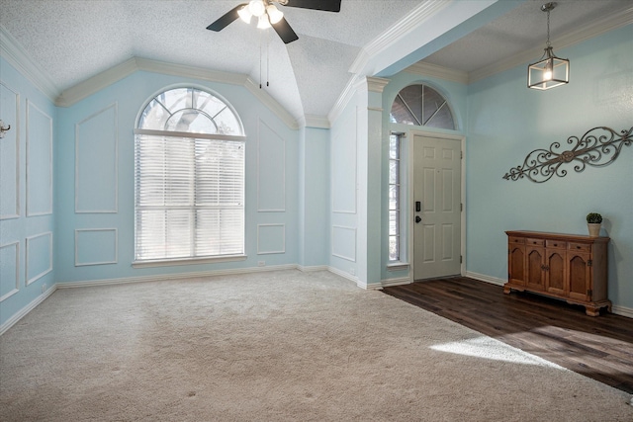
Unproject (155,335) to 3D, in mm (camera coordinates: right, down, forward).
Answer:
(-1393, 1080, 3027)

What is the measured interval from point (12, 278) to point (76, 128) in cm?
221

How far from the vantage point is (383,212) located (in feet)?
16.1

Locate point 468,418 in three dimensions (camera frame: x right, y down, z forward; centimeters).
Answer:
(81, 111, 186)

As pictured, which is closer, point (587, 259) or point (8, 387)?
point (8, 387)

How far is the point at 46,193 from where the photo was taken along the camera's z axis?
4250mm

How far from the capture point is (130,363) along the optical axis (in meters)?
2.50

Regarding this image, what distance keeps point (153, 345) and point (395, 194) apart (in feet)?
11.9

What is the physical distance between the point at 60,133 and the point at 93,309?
96.5 inches

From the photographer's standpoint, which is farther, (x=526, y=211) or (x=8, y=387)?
(x=526, y=211)

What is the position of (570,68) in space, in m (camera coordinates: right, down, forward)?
(3.03, -1.70, 4.17)

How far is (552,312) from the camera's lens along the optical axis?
371 centimetres

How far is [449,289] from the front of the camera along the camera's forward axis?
15.5 feet

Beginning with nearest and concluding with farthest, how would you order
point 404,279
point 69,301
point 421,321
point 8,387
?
1. point 8,387
2. point 421,321
3. point 69,301
4. point 404,279

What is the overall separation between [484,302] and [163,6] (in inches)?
192

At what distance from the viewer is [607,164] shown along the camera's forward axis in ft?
12.5

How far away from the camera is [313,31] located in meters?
4.10

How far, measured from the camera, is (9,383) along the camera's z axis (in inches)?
86.6

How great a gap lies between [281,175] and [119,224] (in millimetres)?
2516

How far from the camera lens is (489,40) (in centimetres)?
434

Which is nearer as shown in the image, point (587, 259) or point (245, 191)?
point (587, 259)

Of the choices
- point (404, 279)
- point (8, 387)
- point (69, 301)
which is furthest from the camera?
point (404, 279)

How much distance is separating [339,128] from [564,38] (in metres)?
3.03
